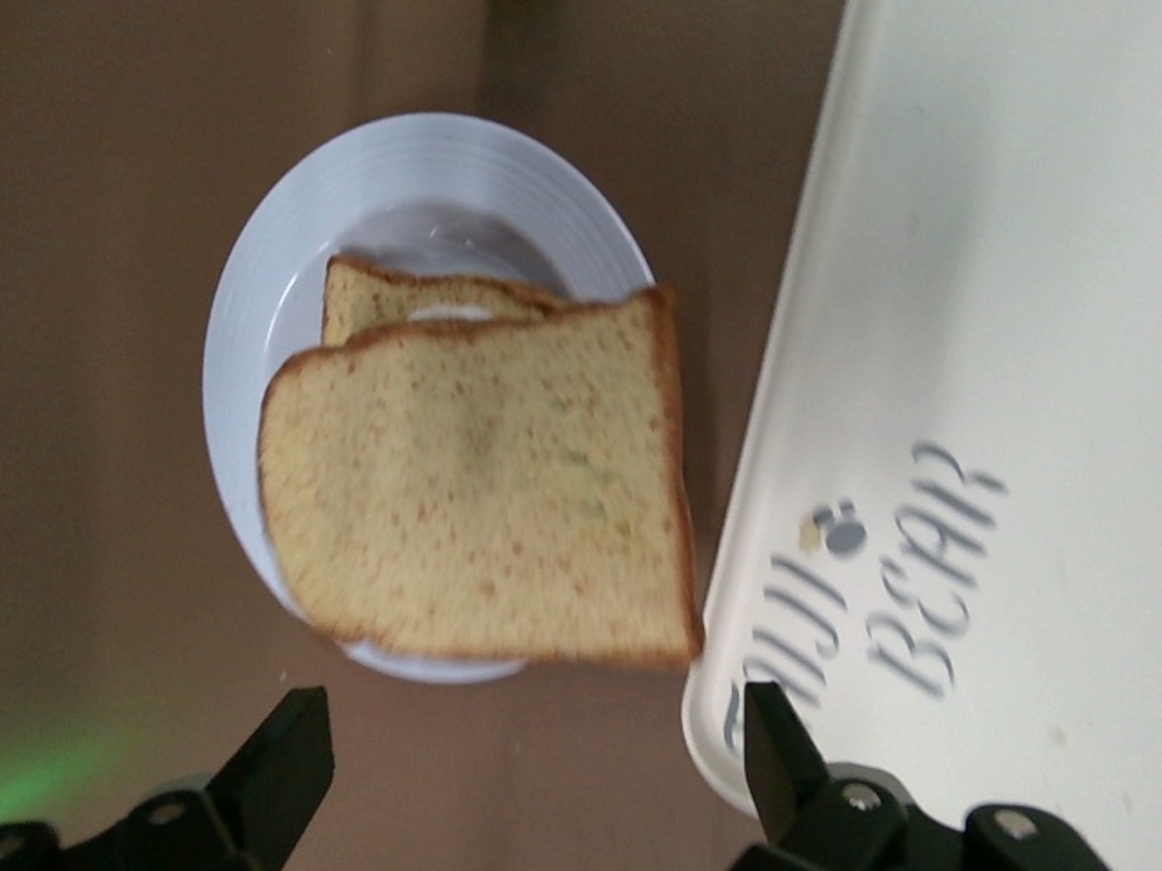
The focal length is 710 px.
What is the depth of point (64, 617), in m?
0.415
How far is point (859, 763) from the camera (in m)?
0.248
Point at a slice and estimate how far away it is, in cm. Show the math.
Pixel: (474, 494)
Opposite edges: (460, 324), (489, 657)
Size in the image = sqrt((489 - 460)^2 + (657 - 324)^2) = 334 px
Actual size: about 11.3 cm
Distance = focal length * actual size / size in the image = 710 * 11.3 / 334 = 24.0 cm
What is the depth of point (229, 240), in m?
0.341
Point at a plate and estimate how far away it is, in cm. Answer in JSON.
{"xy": [429, 191], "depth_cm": 26.7}
